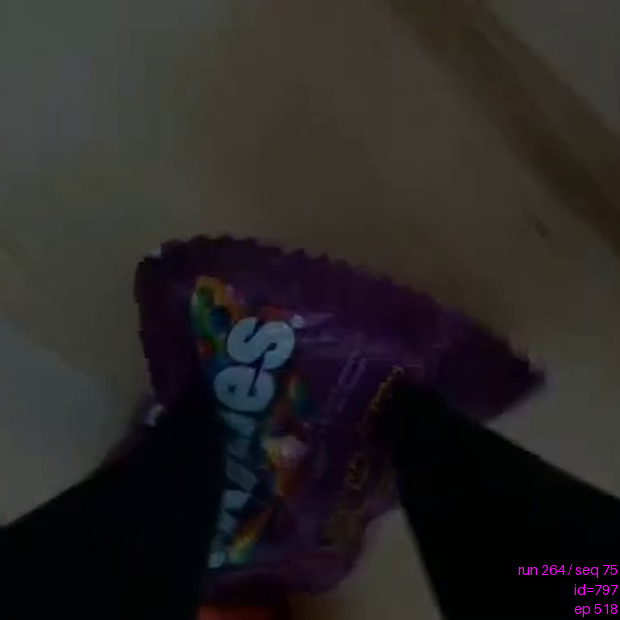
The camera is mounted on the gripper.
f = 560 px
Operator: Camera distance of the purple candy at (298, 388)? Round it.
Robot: It's roughly 9 cm from the lens.
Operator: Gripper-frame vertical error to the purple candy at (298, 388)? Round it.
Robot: Should be 1 cm up.
